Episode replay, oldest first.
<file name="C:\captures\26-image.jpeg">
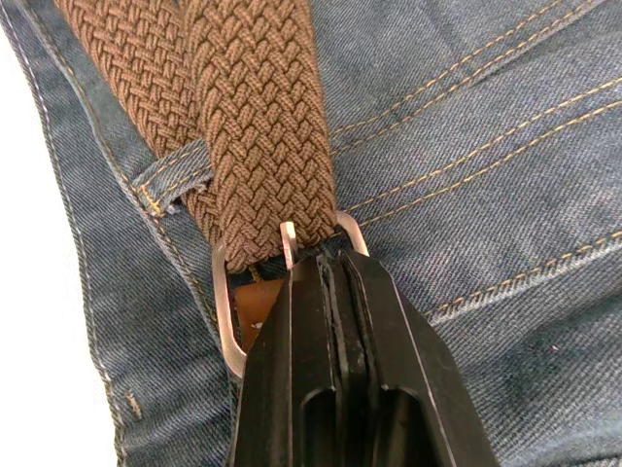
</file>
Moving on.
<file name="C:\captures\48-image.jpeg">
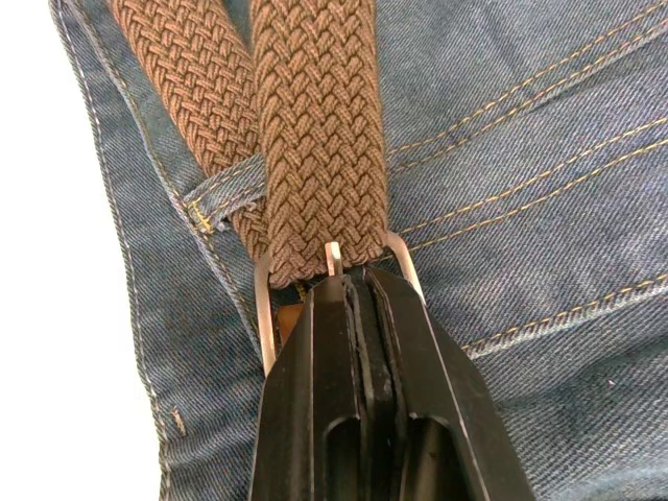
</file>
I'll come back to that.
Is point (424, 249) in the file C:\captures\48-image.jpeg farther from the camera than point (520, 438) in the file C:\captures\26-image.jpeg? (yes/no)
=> Yes
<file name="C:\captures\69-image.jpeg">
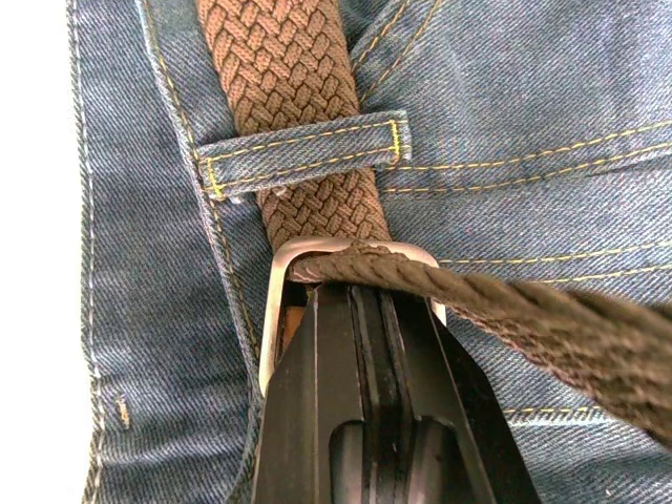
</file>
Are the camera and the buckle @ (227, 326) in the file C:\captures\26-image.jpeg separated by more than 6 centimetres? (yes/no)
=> Yes
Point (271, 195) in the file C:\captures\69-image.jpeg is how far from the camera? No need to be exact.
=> 10 centimetres
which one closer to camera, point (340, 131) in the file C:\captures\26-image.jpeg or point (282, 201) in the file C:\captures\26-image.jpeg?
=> Point (282, 201) in the file C:\captures\26-image.jpeg
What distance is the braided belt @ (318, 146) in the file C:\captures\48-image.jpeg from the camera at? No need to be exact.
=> 10 centimetres
